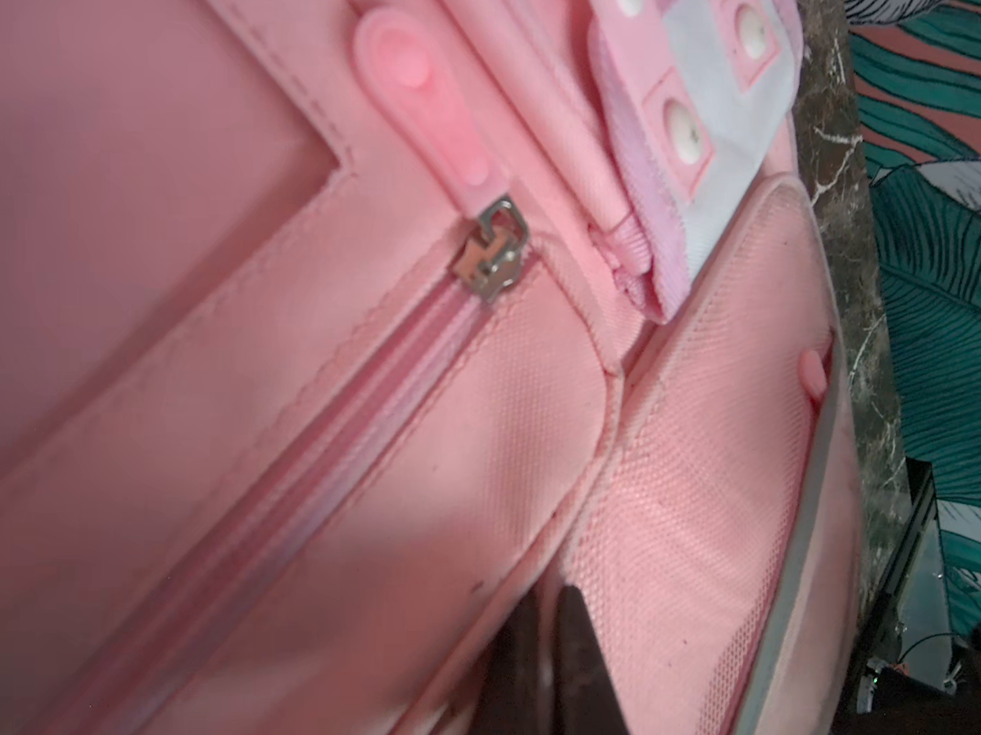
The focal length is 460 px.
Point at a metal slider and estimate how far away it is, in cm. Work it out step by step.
Pixel: (490, 259)
Opposite edges: (474, 293), (517, 210)
Span in pixels = √((517 − 474)² + (293 − 210)²) = 93 px
Physical span ≈ 1.6 cm
Distance = focal length × physical span / span in pixels = 460 × 1.6 / 93 = 7.9 cm
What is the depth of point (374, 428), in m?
0.070
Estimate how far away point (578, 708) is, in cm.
6.4
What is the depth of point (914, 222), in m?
0.520
